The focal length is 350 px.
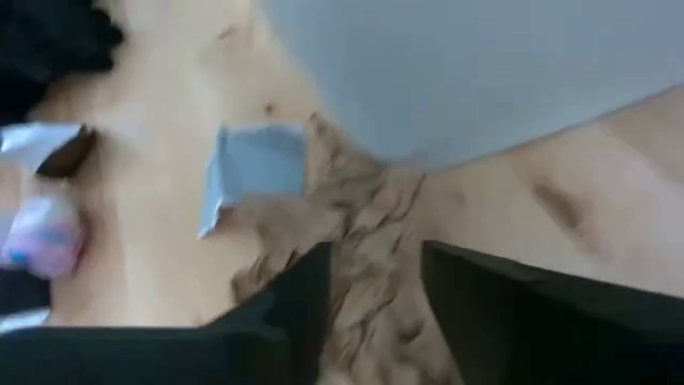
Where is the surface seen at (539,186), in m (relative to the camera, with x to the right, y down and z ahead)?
(0.090, -0.005, 0.160)

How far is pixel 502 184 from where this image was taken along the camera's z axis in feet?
0.543

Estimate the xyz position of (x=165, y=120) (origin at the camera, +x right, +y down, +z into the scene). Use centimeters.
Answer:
(-13.4, -5.7, 25.7)

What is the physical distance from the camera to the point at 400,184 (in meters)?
0.182

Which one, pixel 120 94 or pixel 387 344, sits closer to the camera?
pixel 387 344

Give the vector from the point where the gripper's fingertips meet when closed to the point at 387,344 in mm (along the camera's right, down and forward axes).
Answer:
(8, 47, 45)

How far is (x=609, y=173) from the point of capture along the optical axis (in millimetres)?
152

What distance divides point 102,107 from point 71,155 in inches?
2.09

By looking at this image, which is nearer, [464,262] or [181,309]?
[464,262]

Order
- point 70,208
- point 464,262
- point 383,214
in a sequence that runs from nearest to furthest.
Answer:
point 464,262 → point 383,214 → point 70,208

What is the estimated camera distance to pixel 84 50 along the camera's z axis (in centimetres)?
30.2

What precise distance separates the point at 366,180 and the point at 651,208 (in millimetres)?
125

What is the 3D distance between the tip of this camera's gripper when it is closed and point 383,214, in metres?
0.070

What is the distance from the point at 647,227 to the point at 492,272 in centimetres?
11.3

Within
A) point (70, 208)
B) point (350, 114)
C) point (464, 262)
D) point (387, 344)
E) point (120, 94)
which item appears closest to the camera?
point (464, 262)

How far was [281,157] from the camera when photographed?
17.2 centimetres

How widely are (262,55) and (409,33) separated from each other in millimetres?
106

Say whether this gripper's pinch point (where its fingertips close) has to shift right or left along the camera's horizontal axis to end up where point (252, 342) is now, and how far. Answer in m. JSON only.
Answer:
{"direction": "left", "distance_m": 0.024}

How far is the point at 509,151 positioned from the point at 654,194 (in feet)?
0.194

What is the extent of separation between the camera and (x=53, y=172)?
257 millimetres

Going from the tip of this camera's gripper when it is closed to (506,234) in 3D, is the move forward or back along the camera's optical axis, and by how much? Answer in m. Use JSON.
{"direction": "forward", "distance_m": 0.048}

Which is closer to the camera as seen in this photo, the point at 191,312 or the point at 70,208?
the point at 191,312

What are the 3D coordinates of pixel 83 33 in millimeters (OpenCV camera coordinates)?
(-231, -144, 304)

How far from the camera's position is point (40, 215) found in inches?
8.59

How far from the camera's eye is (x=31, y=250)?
8.20 inches

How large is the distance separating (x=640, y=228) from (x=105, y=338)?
0.592ft

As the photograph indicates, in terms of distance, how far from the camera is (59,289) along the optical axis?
0.753ft
